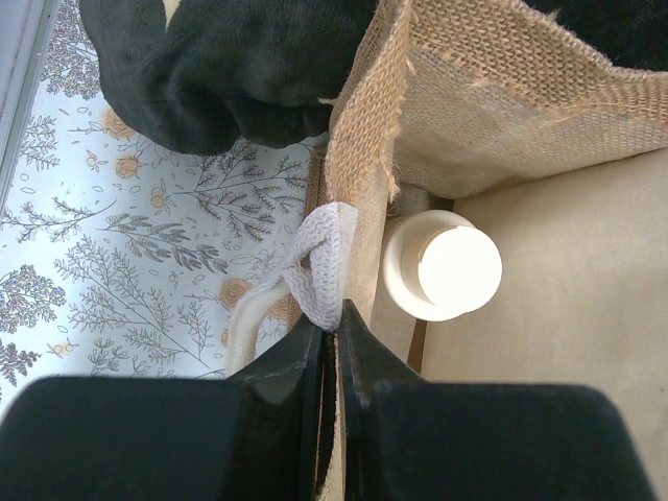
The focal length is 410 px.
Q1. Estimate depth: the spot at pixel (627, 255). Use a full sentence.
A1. The distance from the camera to the spot at pixel (627, 255) is 19.2 centimeters.

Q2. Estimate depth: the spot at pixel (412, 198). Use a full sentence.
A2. The distance from the camera to the spot at pixel (412, 198) is 30.8 centimeters.

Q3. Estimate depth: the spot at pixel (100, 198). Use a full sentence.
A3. The distance from the camera to the spot at pixel (100, 198) is 34.2 centimeters.

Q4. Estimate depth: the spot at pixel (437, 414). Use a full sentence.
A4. The distance from the camera to the spot at pixel (437, 414) is 3.2 centimeters.

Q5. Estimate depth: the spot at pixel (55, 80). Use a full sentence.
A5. The distance from the camera to the spot at pixel (55, 80) is 33.6 centimeters.

